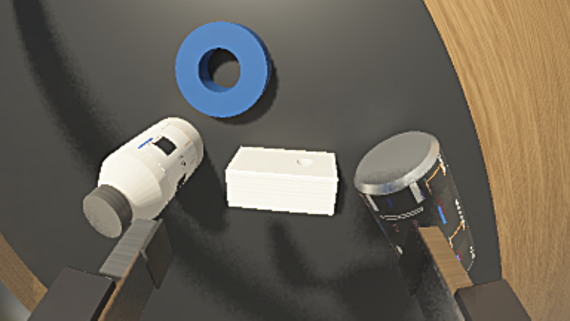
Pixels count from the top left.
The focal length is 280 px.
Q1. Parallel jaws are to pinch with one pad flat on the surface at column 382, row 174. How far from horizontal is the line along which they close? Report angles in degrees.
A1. 0°

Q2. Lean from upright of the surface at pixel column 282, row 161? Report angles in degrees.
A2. 0°

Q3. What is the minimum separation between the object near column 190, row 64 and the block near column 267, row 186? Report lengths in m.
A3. 0.031 m

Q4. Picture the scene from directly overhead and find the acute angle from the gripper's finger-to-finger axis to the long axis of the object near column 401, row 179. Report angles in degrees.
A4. 54°

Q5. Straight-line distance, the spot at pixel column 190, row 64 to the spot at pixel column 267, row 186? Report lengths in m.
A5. 0.103 m

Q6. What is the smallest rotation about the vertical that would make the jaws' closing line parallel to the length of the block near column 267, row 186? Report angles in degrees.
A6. 1°

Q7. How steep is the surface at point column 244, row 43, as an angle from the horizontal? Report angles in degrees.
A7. 0°

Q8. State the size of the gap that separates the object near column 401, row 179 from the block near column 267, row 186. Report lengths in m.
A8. 0.013 m

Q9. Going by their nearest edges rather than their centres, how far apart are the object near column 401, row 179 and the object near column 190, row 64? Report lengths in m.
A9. 0.087 m

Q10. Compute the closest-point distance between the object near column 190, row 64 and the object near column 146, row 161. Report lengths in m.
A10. 0.024 m

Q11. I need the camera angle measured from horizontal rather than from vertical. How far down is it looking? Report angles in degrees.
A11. 64°

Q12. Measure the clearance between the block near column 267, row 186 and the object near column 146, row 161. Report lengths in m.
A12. 0.033 m

